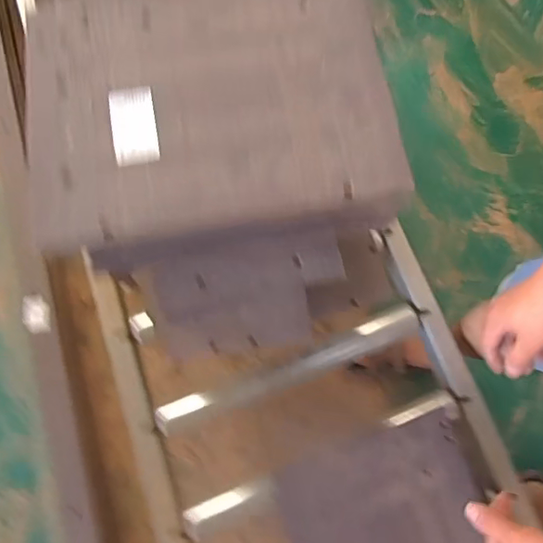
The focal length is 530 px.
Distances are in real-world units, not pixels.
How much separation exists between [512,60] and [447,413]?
41.45 inches

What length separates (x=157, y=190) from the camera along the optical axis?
1.602 feet

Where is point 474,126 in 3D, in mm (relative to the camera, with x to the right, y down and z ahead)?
(566, -406, 1404)

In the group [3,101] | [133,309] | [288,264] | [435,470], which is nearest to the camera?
[288,264]

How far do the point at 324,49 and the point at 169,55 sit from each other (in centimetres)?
15.6

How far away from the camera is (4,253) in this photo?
130.1cm

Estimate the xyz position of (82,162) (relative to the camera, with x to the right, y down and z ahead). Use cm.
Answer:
(-17.6, -10.6, 50.4)

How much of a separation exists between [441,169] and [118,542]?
1124 millimetres

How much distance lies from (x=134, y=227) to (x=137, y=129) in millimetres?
100

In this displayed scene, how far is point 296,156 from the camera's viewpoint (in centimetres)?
49.3

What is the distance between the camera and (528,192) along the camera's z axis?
1357 millimetres

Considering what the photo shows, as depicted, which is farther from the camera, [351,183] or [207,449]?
[207,449]

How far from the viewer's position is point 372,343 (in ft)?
3.347

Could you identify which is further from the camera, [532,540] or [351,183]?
[532,540]

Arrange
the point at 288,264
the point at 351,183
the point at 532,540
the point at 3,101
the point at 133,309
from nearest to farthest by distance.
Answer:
the point at 351,183, the point at 532,540, the point at 288,264, the point at 133,309, the point at 3,101

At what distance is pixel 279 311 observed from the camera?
0.746m

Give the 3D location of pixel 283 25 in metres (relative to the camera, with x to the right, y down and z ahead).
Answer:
(0.013, -0.257, 0.524)

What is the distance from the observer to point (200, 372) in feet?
3.221

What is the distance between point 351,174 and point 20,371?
3.236ft

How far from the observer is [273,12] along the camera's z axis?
1.724 feet

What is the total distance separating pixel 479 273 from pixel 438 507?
0.611 meters

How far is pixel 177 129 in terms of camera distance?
19.69 inches

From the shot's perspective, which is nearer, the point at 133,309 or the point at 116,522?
the point at 133,309
